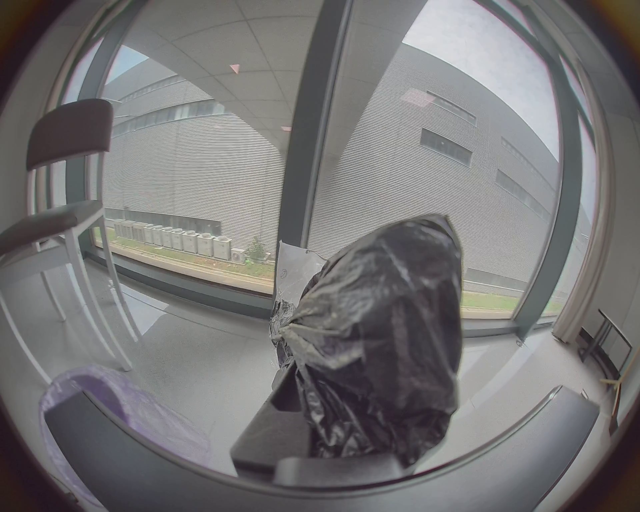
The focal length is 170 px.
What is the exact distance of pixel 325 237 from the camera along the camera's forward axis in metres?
0.573

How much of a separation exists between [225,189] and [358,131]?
0.473 metres

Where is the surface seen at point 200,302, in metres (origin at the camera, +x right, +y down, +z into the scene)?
(-0.485, 0.186, 0.609)

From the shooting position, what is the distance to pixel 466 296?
638 mm

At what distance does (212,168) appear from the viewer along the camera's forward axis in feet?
1.640

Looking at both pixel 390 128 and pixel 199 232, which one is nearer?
pixel 390 128

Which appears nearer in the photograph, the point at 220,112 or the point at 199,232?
the point at 220,112

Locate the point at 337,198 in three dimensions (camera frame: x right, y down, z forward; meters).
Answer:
(0.058, -0.185, 0.525)

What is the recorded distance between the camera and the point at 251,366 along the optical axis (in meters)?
0.439

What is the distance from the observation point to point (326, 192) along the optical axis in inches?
20.45

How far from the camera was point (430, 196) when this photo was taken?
0.505m

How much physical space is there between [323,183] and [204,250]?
527 mm

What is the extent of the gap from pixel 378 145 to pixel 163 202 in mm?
836

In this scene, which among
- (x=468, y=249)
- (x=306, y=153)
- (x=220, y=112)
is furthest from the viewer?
(x=468, y=249)

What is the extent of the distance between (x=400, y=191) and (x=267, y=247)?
487 millimetres

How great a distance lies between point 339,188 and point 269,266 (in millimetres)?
367

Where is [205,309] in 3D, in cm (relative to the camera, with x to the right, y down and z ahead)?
(-44.7, 20.8, 59.4)

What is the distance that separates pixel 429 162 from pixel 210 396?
3.074ft

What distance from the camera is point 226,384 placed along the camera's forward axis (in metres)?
0.368

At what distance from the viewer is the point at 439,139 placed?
0.431 m

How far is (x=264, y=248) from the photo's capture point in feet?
1.968

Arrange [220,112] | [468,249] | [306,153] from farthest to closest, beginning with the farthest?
[468,249]
[220,112]
[306,153]

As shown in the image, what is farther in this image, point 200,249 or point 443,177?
point 200,249
